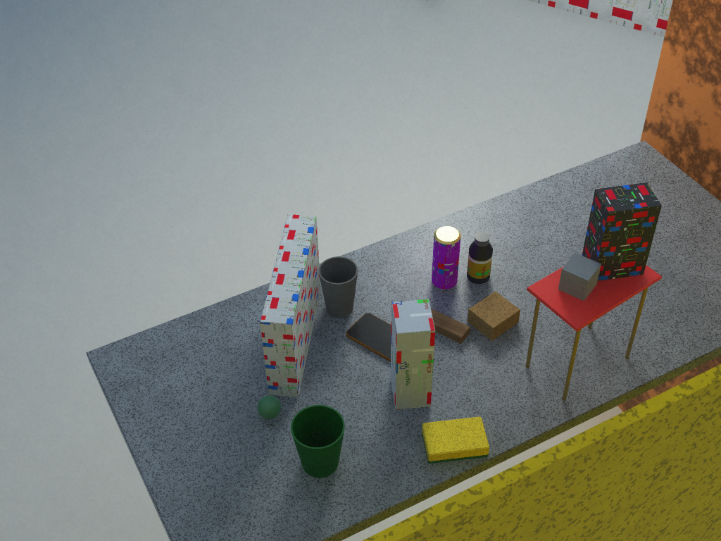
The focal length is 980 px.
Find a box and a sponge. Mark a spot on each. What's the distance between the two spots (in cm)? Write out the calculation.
Box: at (622, 229), depth ≈ 164.5 cm
Sponge: at (455, 439), depth ≈ 171.7 cm
Offset in the image plane ≈ 45.4 cm
Depth offset = 171.7 - 164.5 = 7.2 cm
Straight-line distance = √(offset in the image plane² + depth offset²) = √(45.4² + 7.2²) = 46.0 cm
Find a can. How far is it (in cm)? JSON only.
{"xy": [446, 257], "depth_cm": 195.0}
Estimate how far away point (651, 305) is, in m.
1.980
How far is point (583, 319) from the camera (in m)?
1.660
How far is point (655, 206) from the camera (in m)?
1.621
